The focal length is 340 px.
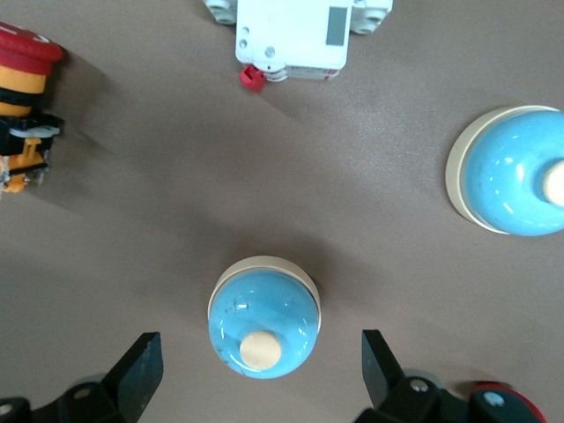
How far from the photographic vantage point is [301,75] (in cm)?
16.1

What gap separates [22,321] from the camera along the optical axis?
209 millimetres

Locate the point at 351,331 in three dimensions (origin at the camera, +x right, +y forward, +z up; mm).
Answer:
(40, 203, -71)

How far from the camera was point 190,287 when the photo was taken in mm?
200

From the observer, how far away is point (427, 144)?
0.17 metres

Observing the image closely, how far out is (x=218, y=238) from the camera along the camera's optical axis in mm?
191

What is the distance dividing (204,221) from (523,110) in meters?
0.17

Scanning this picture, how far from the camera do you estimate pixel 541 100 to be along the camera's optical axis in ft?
0.55

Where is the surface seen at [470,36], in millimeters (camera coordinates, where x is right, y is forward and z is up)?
(89, 161, 84)

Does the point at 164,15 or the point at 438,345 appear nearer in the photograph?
the point at 164,15

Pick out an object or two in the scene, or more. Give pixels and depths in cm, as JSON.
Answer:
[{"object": "blue bell", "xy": [264, 319], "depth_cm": 16.4}]

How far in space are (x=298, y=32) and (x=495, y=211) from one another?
11.7 cm

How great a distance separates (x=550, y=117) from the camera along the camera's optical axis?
0.481ft

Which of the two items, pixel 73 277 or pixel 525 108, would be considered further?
pixel 73 277

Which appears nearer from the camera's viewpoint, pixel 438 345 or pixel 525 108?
pixel 525 108

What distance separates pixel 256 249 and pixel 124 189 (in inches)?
3.12

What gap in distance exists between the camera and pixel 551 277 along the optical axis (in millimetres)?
190

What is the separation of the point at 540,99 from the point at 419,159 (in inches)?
2.55
